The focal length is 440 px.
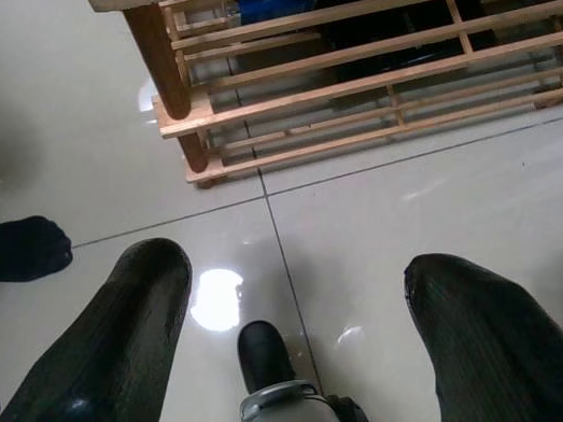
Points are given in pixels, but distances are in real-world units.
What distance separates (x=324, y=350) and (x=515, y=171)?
412 mm

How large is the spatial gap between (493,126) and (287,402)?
0.598 metres

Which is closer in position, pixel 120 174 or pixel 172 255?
pixel 172 255

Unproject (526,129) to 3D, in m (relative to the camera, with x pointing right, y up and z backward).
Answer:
(0.392, 0.130, -0.718)

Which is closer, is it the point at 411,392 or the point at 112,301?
the point at 112,301

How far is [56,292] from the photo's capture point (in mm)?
631

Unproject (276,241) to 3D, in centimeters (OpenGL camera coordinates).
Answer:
(-0.9, -4.7, -67.4)

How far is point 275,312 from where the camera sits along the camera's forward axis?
2.147 ft

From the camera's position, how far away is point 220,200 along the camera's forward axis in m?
0.676

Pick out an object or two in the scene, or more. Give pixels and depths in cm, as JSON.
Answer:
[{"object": "pale glossy tiled floor", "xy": [402, 211], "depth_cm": 68.9}]

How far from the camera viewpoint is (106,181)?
671mm

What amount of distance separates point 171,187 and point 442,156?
42.8 cm

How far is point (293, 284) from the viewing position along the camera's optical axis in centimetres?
66.4

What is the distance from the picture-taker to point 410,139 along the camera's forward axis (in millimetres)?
705

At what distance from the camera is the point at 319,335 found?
65.0 centimetres

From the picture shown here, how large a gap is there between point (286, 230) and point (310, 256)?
0.176ft

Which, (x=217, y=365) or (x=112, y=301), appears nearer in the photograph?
(x=112, y=301)

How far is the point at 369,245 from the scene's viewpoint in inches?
26.72
